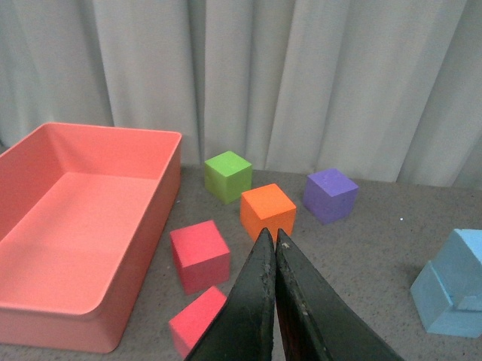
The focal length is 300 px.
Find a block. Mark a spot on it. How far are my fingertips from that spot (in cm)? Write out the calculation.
Where the fingertips would meet: pixel (270, 239), depth ≈ 10.2 cm
Block: pixel (228, 172), depth ≈ 50.2 cm
Ahead = object depth − fingertip depth = 50.2 − 10.2 = 40.0 cm
Right of the fingertips ≈ -3.0 cm
Down from the fingertips ≈ -3.9 cm
Straight-line distance = √(ahead² + right² + down²) = √(40.0² + (-3.0)² + (-3.9)²) = 40.3 cm
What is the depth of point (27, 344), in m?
0.307
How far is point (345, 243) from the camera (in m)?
0.463
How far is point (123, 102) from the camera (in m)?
0.563
